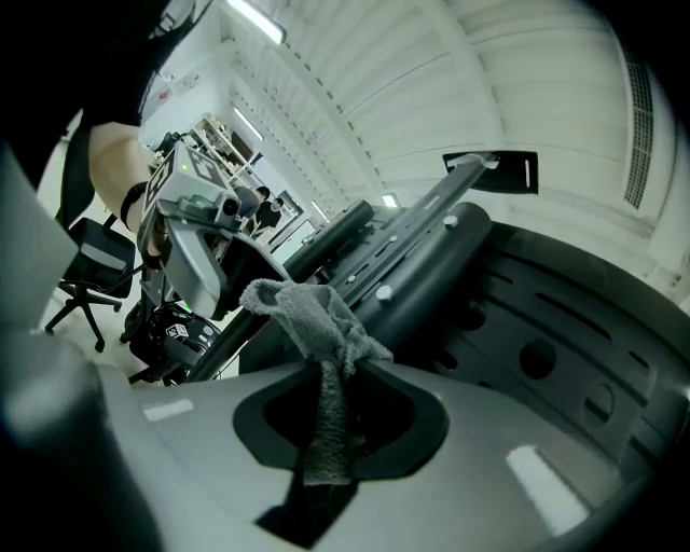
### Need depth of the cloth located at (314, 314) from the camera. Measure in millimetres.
About 99 mm.

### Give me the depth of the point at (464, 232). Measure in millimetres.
About 123 mm.

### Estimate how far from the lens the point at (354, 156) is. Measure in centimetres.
About 199.4 cm.

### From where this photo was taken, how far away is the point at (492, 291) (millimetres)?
About 120 mm.

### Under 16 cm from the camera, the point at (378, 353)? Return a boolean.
True

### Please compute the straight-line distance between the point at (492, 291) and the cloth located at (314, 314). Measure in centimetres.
About 15.7 cm.

